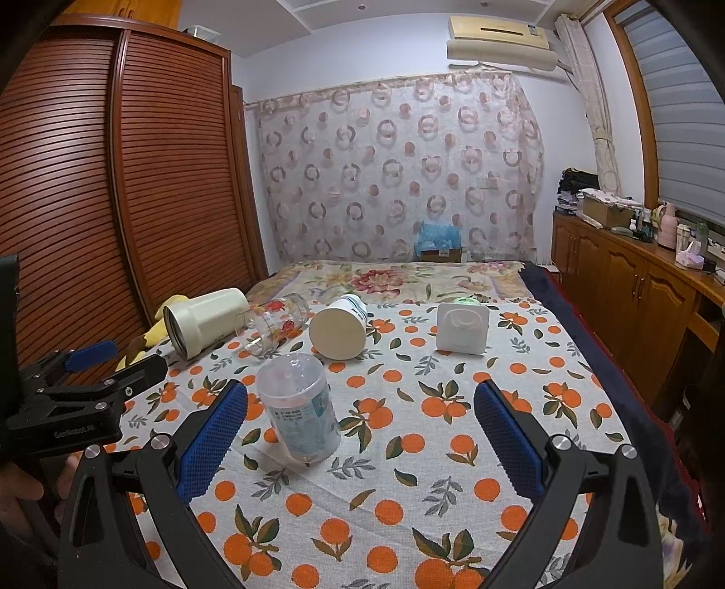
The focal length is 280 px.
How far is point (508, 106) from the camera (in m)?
1.502
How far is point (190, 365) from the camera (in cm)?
36.2
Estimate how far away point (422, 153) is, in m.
1.878
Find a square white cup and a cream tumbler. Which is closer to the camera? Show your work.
Square white cup: pixel (462, 329), depth ≈ 32.1 cm
Cream tumbler: pixel (200, 322), depth ≈ 36.4 cm
Compare the depths: 32.1 < 36.4
Closer to the camera: square white cup
